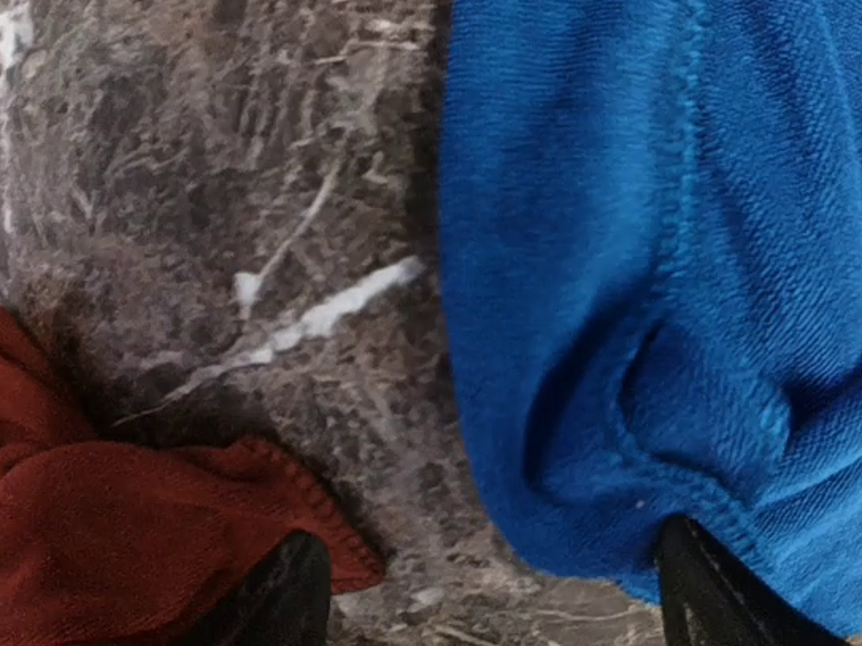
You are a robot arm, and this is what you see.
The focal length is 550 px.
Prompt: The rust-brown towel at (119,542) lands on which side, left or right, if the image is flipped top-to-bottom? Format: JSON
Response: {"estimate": "left"}

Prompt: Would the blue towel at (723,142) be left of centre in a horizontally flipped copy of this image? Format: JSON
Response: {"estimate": "yes"}

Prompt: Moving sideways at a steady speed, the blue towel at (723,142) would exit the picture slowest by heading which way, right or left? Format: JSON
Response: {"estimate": "left"}

